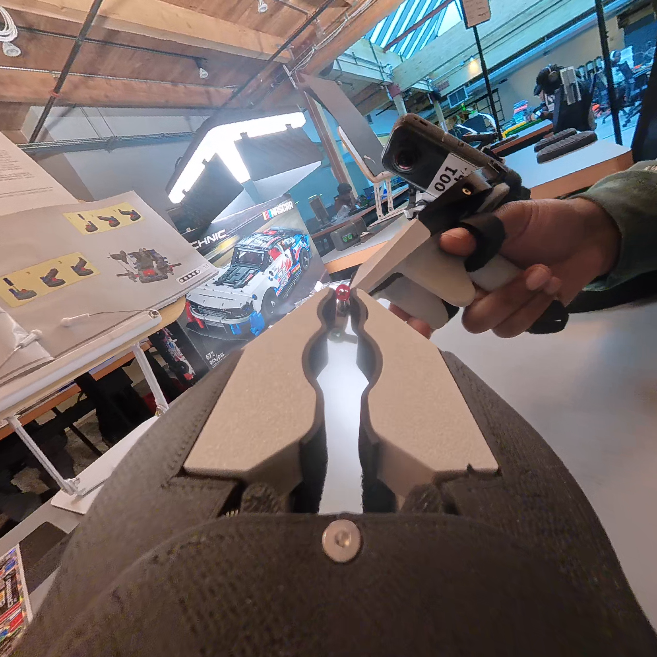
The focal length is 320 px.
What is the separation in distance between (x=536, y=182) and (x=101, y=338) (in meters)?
0.75

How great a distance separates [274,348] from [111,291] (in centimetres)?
43.9

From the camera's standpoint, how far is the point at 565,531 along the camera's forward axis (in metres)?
0.05

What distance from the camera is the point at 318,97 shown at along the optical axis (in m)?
1.14

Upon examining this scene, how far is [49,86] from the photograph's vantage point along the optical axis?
348.6 centimetres

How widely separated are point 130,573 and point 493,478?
0.06 m

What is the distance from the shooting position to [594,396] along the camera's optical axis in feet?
0.68

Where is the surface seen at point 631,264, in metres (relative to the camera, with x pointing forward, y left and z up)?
(0.215, -0.216, 0.045)

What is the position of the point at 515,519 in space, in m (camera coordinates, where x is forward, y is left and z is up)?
(0.056, -0.033, -0.034)

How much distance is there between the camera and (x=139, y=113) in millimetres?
4569

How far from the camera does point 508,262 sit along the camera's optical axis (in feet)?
0.70

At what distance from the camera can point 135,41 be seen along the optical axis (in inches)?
141.43

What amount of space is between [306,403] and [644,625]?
0.07 metres

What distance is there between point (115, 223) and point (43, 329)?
0.658 feet

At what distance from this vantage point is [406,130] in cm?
24.2

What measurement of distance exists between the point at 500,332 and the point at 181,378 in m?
0.59

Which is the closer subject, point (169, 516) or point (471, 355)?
point (169, 516)

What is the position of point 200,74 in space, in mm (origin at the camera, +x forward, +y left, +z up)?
(4441, 1751, 3506)

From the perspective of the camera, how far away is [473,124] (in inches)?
161.79

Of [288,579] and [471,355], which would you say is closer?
[288,579]
